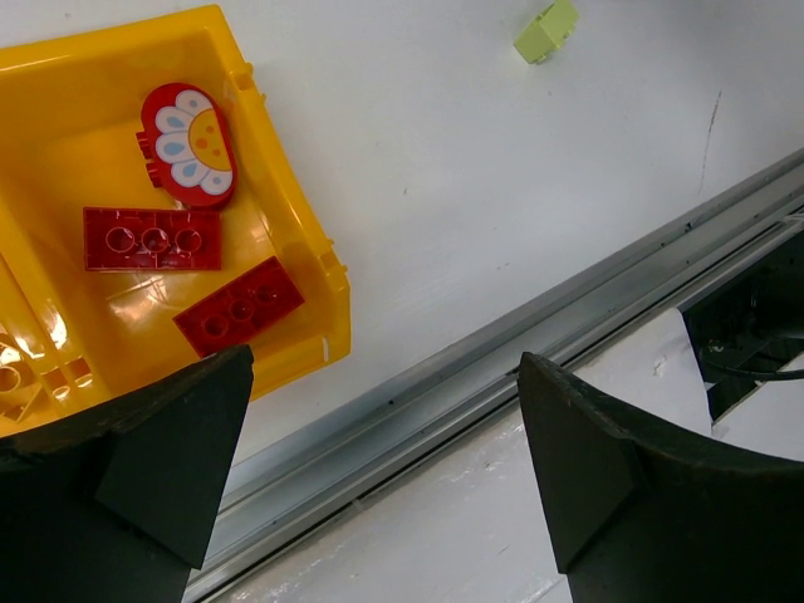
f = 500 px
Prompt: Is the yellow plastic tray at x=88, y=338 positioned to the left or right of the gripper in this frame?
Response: Left.

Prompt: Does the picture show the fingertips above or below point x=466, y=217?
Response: Below.

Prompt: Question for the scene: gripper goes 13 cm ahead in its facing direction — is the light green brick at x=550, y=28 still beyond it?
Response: Yes.

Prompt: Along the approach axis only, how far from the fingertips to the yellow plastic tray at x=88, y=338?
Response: Around 3.6 cm.

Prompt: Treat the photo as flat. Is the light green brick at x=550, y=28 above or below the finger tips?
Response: Above.

